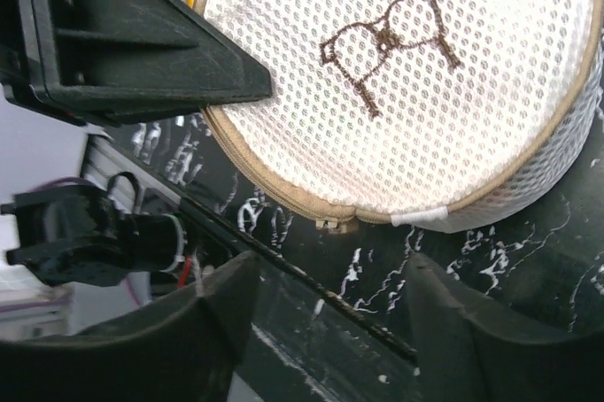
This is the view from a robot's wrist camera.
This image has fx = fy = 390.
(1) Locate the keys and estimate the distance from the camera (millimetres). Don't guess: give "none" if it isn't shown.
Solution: none
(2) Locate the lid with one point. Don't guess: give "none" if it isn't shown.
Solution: (391, 40)
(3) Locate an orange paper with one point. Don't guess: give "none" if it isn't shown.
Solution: none
